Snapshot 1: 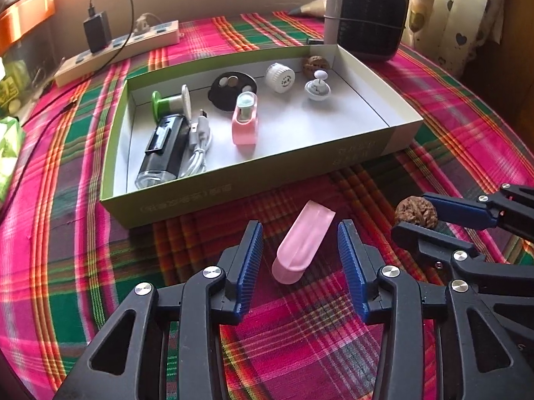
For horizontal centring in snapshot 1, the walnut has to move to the left.
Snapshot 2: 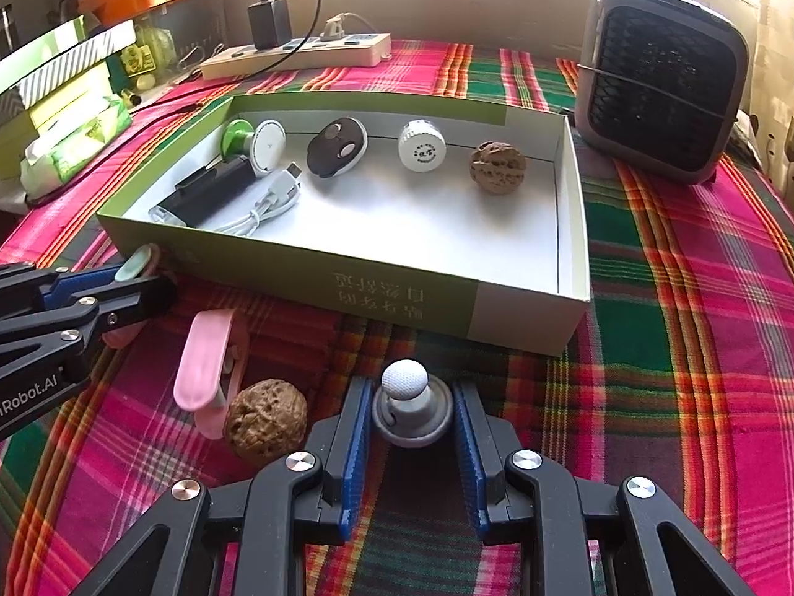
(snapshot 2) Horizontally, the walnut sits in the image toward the left.
